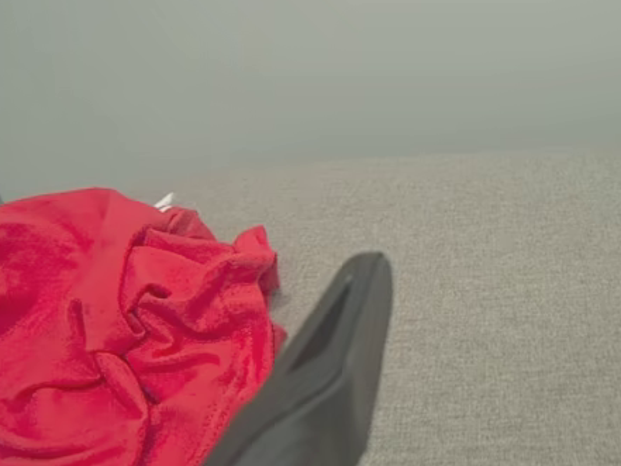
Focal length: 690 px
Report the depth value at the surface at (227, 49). 813 mm.
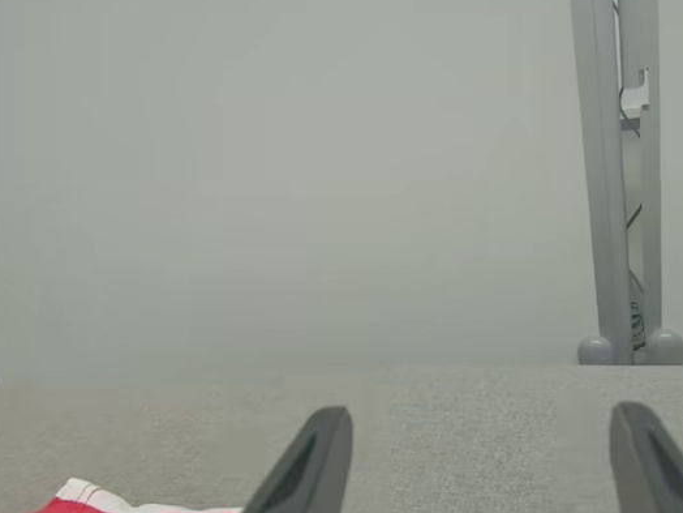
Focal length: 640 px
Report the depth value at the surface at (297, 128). 730 mm.
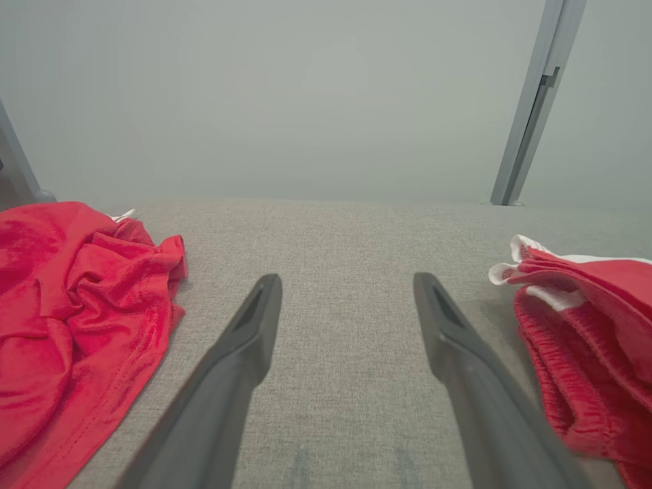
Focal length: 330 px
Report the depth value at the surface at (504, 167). 664 mm.
